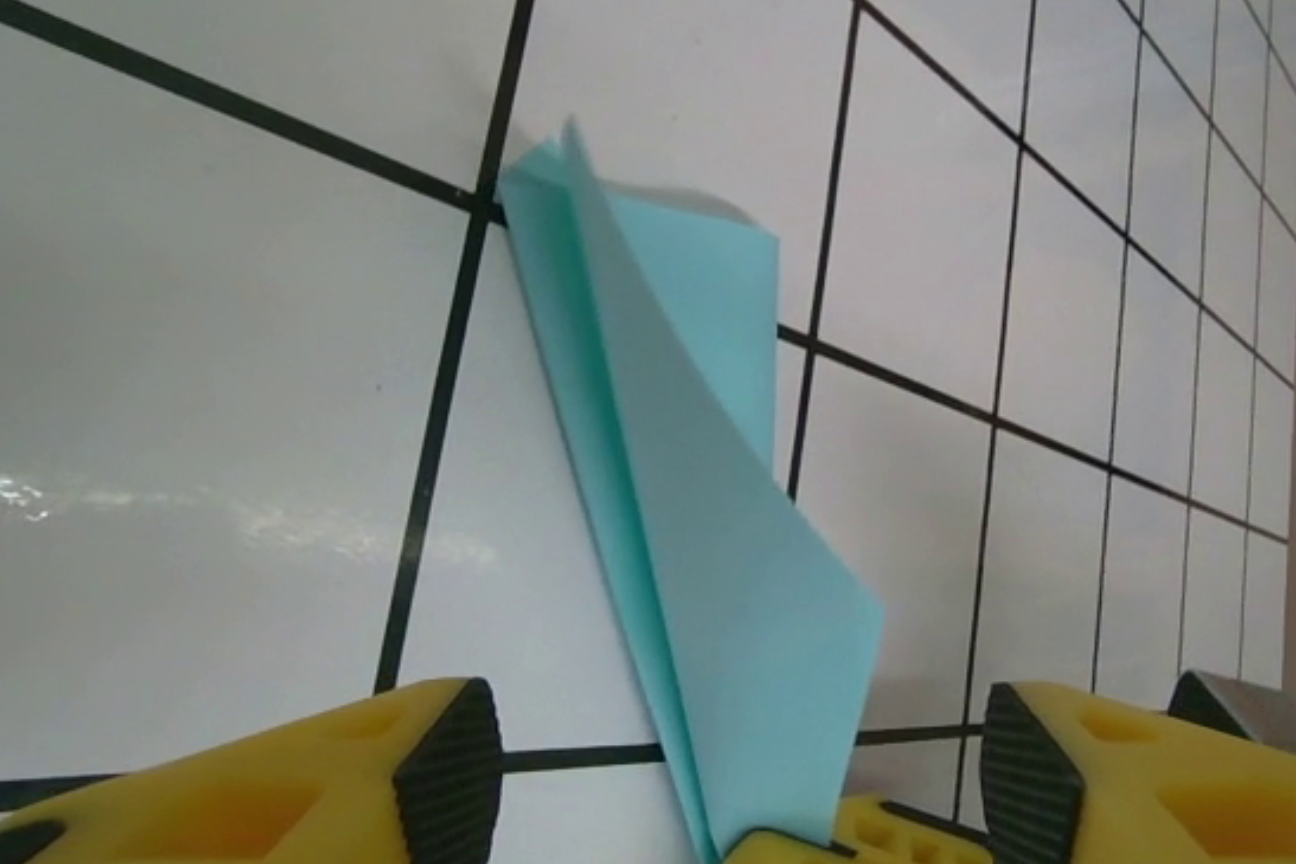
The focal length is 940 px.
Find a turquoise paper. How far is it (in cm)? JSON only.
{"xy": [749, 630], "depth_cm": 20.1}
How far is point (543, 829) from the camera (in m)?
0.181
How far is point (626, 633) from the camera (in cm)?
19.5
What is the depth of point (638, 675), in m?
0.199
